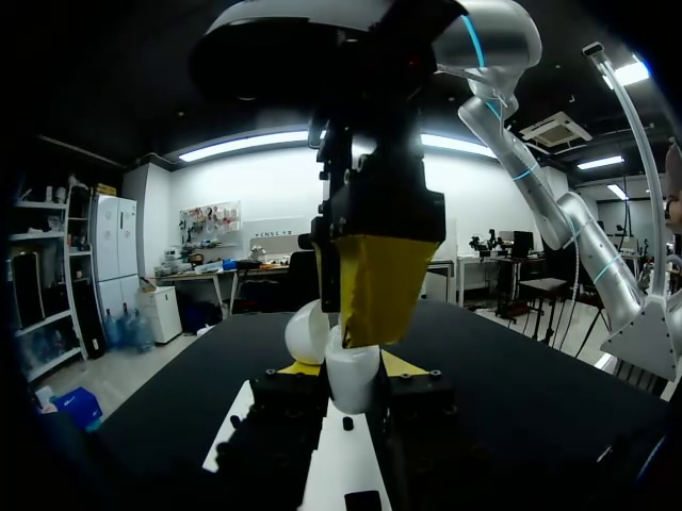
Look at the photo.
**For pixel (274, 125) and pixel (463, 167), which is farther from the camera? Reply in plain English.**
Measured from the camera, the farther of pixel (274, 125) and pixel (463, 167) is pixel (463, 167).

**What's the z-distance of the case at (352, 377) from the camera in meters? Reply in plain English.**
The case at (352, 377) sits 0.08 metres from the camera.

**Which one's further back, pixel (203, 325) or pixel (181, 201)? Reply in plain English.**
Between pixel (203, 325) and pixel (181, 201), the one lying at greater depth is pixel (181, 201).

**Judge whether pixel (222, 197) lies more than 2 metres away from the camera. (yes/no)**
yes

